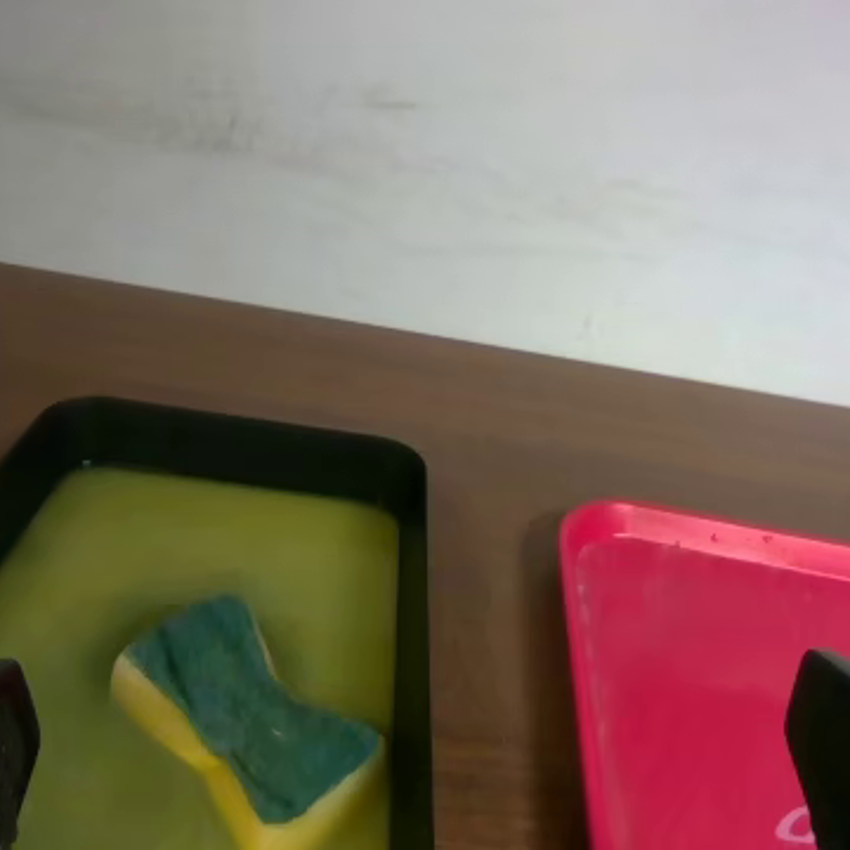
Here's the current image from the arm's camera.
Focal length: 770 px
Query: is the red tray at (702, 598) on the gripper's right side
Return a boolean.
Result: true
Query: Which way is the sponge at (286, 759) from the gripper, left or right?
Result: My answer: left.
Query: distance left right from fingers to the small tray at (93, 433)?
Result: Probably 0.164m to the left.
